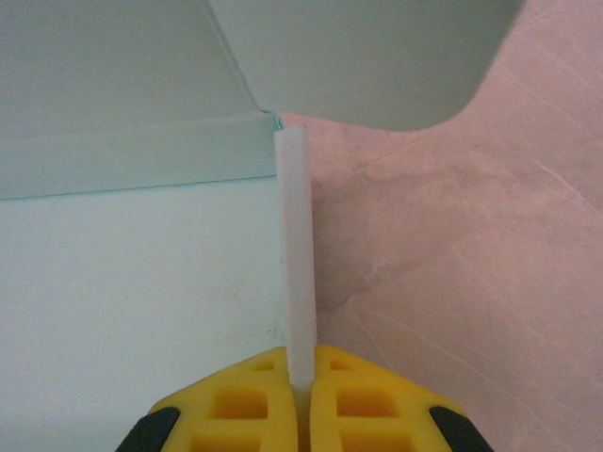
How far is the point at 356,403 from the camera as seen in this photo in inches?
2.84

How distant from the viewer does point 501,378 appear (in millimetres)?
106

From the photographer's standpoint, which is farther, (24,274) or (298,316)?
(24,274)

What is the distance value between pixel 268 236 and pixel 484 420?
0.09m

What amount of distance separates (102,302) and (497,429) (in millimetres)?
134

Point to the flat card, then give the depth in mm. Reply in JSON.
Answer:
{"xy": [142, 283], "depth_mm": 129}

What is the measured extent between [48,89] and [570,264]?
136 mm

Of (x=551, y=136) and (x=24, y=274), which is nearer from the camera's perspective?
(x=551, y=136)

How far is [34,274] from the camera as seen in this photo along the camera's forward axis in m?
0.14

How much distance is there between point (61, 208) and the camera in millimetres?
136

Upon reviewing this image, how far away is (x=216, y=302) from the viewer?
0.12 meters

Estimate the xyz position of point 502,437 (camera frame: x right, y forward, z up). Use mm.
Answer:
(59, 106, -61)

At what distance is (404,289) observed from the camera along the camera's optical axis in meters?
0.12

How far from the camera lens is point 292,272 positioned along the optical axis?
7.4cm

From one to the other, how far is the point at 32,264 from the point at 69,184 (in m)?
0.04

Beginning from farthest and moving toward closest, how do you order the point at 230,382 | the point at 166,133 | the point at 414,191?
the point at 414,191, the point at 166,133, the point at 230,382

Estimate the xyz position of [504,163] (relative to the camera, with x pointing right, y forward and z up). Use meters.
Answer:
(0.061, 0.108, 0.019)

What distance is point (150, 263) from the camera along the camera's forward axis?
0.424 ft
